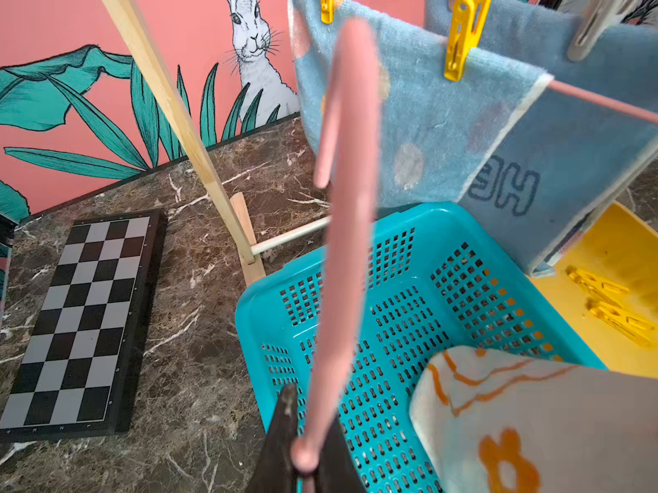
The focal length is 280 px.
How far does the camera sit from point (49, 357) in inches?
12.09

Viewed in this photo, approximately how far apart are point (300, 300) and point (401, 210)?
156mm

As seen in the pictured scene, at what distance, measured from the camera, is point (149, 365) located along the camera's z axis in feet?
1.088

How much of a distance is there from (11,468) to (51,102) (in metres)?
0.450

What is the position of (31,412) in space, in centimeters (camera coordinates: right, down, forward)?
(-33.8, 17.8, 28.1)

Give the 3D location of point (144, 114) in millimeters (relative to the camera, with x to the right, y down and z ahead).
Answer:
(-317, -212, 434)

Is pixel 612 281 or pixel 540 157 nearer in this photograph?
pixel 540 157

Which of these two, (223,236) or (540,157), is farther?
(223,236)

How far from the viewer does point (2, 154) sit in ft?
1.226

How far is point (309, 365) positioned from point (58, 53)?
510mm

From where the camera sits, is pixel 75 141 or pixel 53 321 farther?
pixel 75 141

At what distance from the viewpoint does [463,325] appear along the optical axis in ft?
1.113

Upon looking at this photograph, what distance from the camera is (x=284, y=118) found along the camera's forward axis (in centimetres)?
55.6

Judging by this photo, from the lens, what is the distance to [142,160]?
492 millimetres

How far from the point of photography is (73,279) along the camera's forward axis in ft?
1.156

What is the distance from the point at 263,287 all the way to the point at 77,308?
283mm

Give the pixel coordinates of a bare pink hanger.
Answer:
(346, 256)

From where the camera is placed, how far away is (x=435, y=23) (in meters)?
0.308
